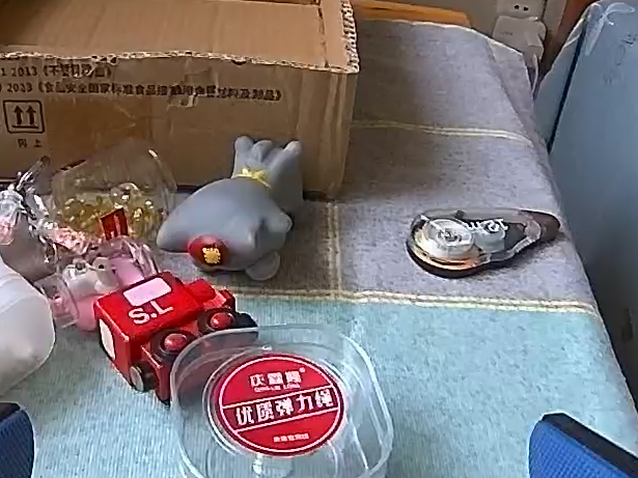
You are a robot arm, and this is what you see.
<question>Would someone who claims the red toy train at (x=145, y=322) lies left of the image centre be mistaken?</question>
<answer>No</answer>
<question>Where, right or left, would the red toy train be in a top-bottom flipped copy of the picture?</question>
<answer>Left</answer>
